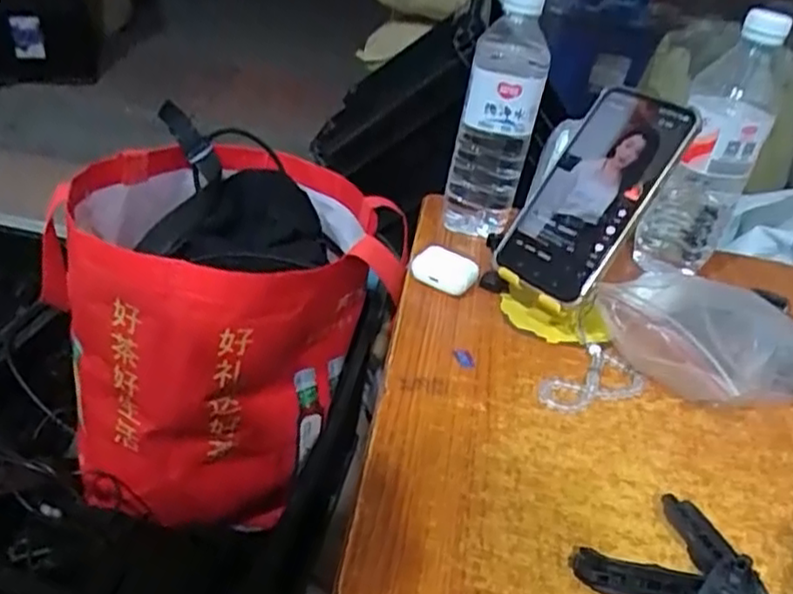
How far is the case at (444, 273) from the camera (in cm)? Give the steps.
Edge pixels: (414, 257), (475, 283)
Physical size ≈ 5.3 cm
Size in pixels = √((475 − 414)² + (283 − 257)²) = 66 px
Focal length ≈ 690 px
Depth = focal length × physical size ÷ size in pixels = 690 × 5.3 ÷ 66 = 55.4 cm
